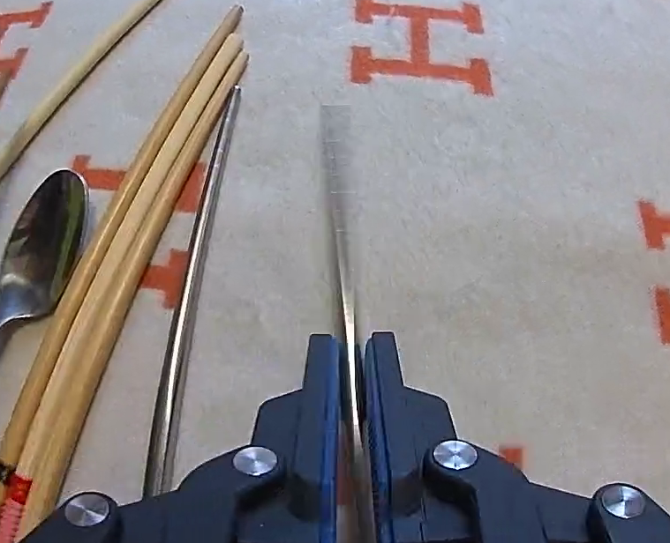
**Question:** Is there a steel chopstick in view?
**Answer:** Yes.

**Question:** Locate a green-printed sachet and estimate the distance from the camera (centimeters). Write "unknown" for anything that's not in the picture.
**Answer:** unknown

